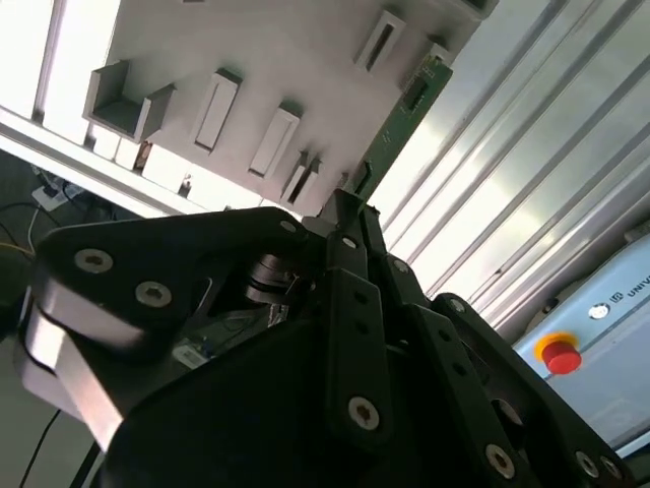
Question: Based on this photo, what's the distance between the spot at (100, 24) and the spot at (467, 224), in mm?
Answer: Roughly 312 mm

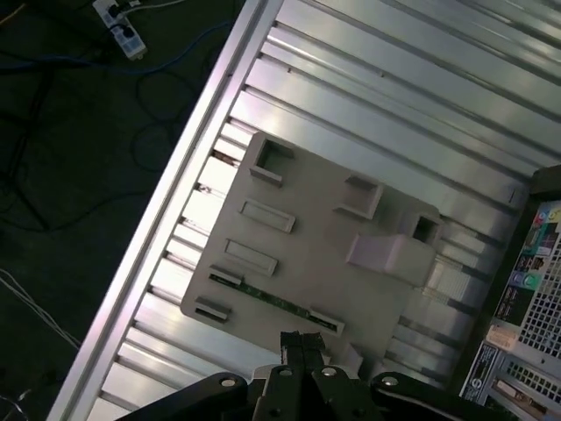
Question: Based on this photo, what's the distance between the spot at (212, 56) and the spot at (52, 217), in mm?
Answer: Roughly 786 mm

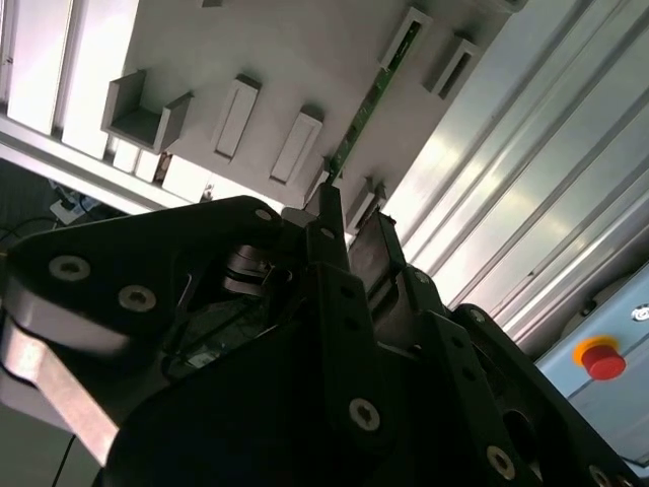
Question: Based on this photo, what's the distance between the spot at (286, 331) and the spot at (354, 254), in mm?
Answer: Roughly 78 mm

